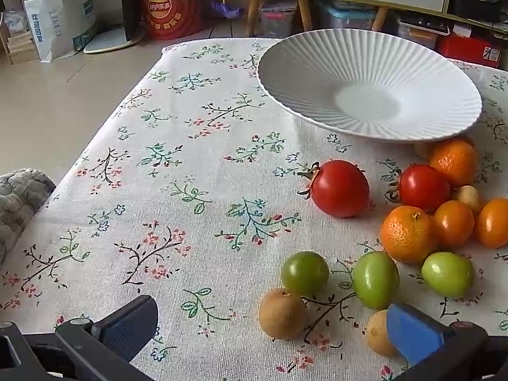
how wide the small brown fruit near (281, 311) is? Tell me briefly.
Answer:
Maybe 1.0 inches.
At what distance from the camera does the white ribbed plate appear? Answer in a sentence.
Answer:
The white ribbed plate sits about 13.5 inches away.
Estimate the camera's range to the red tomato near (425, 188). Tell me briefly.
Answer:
Estimated at 8.9 inches.
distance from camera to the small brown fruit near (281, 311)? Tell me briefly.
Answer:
Depth: 7.0 inches.
